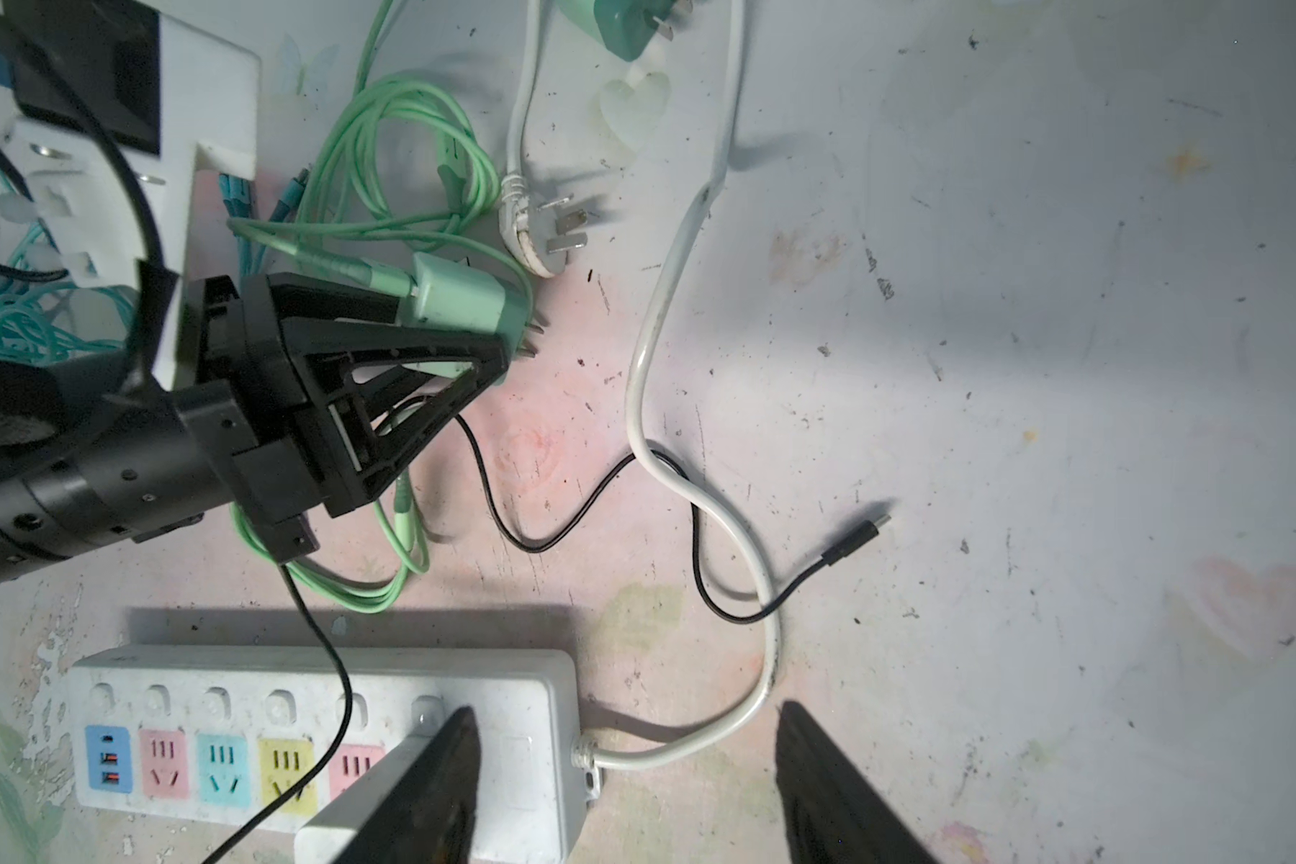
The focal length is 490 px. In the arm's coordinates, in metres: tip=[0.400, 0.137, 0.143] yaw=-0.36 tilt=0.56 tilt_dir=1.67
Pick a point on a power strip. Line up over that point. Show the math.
Power strip: at (208, 724)
Where the gripper would land: (692, 585)
Offset right in the picture ~ -0.249 m
Offset up in the picture ~ -0.074 m
Picture right, in the arm's axes = (cos(yaw), sin(yaw)) = (cos(-0.36), sin(-0.36)) = (0.936, -0.352)
Picture up, in the arm's axes = (-sin(yaw), cos(yaw)) = (0.352, 0.936)
Move = offset right * picture right + offset up * picture up = -0.249 * (0.936, -0.352) + (-0.074) * (0.352, 0.936) = (-0.259, 0.018) m
New position = tip + move = (0.400, 0.137) + (-0.259, 0.018) = (0.141, 0.155) m
Distance to move = sqrt((-0.259)**2 + 0.018**2) = 0.260 m
Lined up before the move (within 0.02 m)? 0.260 >= 0.02, so no
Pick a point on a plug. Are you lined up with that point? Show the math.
Plug: at (534, 226)
Where the gripper would land: (692, 585)
Offset right in the picture ~ -0.061 m
Offset up in the picture ~ 0.145 m
Picture right, in the arm's axes = (cos(yaw), sin(yaw)) = (cos(-0.36), sin(-0.36)) = (0.936, -0.352)
Picture up, in the arm's axes = (-sin(yaw), cos(yaw)) = (0.352, 0.936)
Move = offset right * picture right + offset up * picture up = -0.061 * (0.936, -0.352) + 0.145 * (0.352, 0.936) = (-0.006, 0.157) m
New position = tip + move = (0.400, 0.137) + (-0.006, 0.157) = (0.394, 0.294) m
Distance to move = sqrt((-0.006)**2 + 0.157**2) = 0.157 m
Lined up (within 0.02 m)? 0.157 >= 0.02, so no
